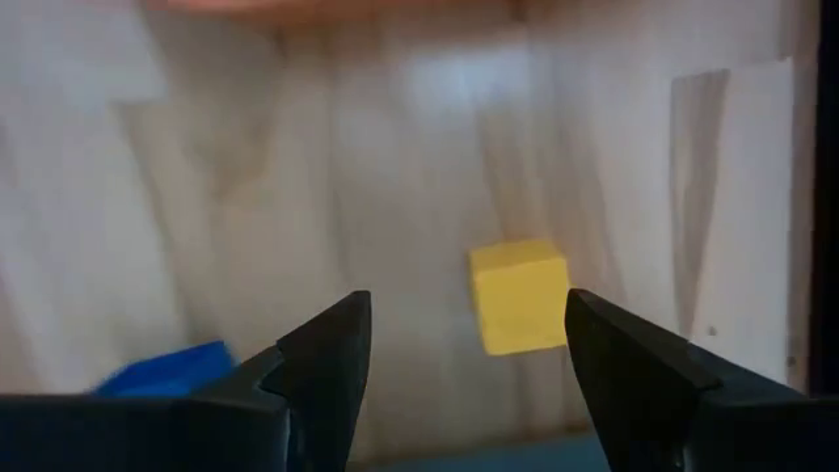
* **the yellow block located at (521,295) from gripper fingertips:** 31 mm
